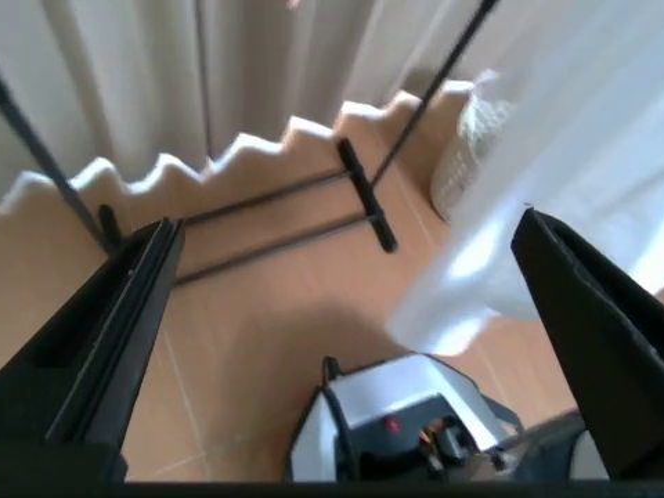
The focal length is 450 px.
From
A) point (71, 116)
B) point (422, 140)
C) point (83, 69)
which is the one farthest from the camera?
point (422, 140)

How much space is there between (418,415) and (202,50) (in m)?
0.91

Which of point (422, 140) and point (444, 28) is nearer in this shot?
point (444, 28)

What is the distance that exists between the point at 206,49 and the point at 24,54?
13.28 inches

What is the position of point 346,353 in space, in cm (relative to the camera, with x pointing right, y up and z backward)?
(4.2, -29.8, -128.9)

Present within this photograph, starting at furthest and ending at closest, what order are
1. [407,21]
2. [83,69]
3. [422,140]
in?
[422,140] > [407,21] > [83,69]

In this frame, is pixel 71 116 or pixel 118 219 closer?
pixel 71 116

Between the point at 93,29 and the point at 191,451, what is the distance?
3.197 feet

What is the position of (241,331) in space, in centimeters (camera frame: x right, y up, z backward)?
(-25.1, -23.0, -125.1)

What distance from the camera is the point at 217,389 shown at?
119.0 centimetres

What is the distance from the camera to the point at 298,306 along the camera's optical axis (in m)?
1.30

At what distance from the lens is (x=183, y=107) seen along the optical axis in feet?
3.58

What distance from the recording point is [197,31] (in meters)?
0.87

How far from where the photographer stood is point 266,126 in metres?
1.36

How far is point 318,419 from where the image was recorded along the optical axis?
0.96m

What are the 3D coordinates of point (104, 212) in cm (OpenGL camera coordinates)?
(-64.5, 10.4, -126.0)

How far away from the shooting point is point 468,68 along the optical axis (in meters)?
1.54

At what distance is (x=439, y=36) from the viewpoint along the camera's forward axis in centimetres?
133.5

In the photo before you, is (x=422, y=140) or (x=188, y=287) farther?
(x=422, y=140)

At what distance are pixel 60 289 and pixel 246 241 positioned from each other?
0.52 m

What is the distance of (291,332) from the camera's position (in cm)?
127.7

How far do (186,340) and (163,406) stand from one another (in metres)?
0.17

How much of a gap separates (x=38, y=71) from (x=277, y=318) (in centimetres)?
81.0
